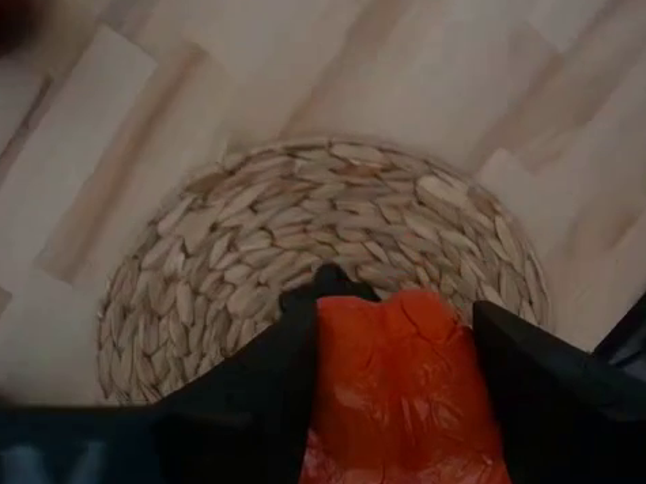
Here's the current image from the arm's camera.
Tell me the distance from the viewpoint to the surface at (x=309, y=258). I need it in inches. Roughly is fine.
13 inches

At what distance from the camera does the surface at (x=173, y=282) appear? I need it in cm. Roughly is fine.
34 centimeters

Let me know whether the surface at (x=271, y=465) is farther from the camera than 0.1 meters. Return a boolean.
false

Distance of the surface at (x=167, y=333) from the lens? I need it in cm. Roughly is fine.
35 centimeters

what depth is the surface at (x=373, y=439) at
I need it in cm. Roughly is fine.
8 centimeters

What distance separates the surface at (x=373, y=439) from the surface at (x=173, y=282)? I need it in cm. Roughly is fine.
28 centimeters

